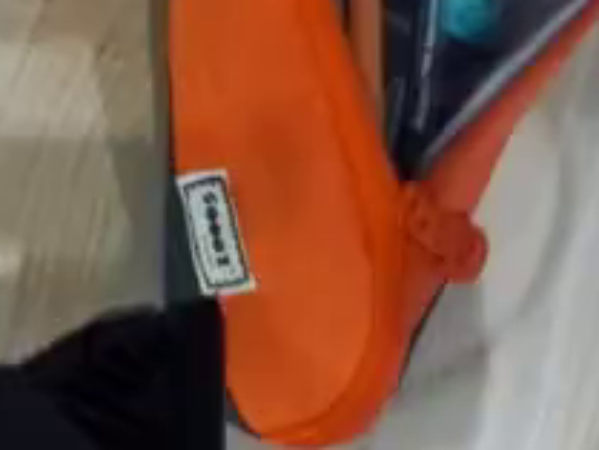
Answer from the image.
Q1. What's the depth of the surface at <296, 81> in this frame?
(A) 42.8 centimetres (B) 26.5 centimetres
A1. B

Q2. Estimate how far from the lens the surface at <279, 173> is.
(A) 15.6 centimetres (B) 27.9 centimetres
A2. B

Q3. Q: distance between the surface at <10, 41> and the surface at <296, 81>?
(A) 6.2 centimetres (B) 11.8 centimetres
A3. B

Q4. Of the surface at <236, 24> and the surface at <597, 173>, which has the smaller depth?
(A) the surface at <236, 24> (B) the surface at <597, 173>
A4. A

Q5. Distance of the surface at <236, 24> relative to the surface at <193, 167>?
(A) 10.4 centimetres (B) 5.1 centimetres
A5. B

